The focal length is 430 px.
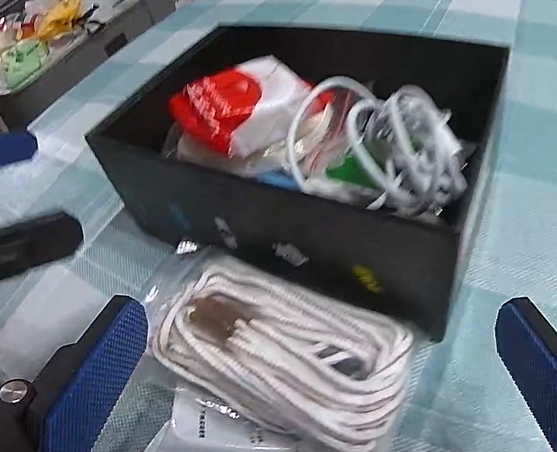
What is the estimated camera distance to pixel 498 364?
0.149 m

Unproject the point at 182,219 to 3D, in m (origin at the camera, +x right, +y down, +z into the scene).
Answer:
(-0.045, -0.003, 0.197)

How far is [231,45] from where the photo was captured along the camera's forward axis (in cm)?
25.7

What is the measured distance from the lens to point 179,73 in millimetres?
230

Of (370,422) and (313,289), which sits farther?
(313,289)

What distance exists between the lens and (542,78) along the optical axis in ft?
0.843

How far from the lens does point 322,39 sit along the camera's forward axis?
0.225m

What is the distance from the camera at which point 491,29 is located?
0.317 metres

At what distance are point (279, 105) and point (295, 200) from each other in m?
0.067

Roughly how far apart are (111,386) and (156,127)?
0.547 ft

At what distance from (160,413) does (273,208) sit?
0.106 meters

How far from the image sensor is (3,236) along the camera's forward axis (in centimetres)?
12.4

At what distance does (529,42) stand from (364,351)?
31.0 centimetres

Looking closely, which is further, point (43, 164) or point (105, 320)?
point (43, 164)

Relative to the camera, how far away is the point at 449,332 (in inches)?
6.47

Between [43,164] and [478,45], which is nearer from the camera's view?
[478,45]

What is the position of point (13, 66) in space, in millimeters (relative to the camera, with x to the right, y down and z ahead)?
(-601, -332, 765)

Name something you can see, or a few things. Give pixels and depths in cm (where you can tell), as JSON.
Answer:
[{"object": "coiled white cord", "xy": [281, 349]}, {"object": "black box", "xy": [316, 238], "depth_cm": 14.6}]
